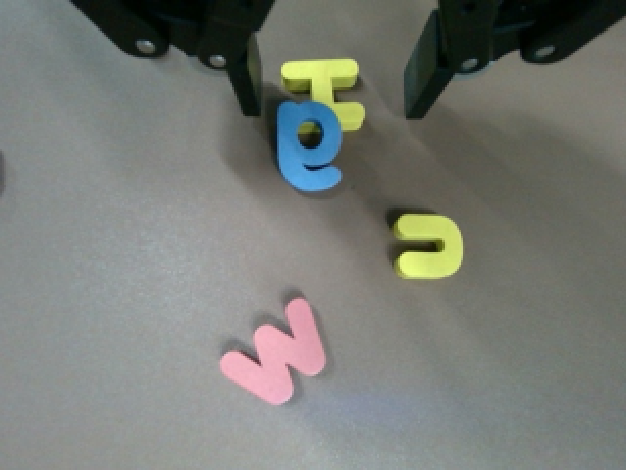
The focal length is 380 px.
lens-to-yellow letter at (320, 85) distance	15.2 cm
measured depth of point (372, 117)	15.8 cm
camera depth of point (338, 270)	14.1 cm
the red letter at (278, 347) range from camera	12.7 cm
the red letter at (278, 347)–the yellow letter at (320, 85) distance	10.1 cm
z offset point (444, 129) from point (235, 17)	7.1 cm
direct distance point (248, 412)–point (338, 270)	5.8 cm
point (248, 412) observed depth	12.8 cm
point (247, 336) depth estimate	13.4 cm
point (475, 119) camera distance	16.0 cm
